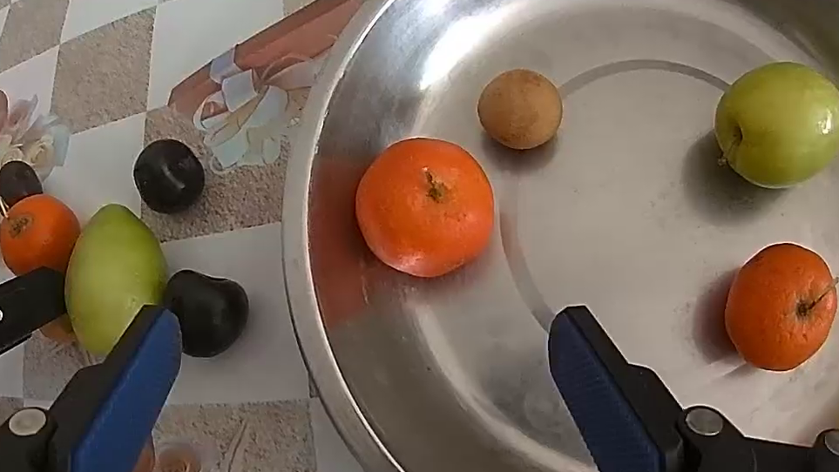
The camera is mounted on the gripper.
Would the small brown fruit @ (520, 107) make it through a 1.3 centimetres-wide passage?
no
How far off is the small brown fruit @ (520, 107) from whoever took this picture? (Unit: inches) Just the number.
6.2
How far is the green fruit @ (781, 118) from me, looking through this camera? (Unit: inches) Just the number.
4.7
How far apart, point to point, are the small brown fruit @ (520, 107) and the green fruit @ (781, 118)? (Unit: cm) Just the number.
8.3
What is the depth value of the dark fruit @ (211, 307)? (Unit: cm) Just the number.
15.5
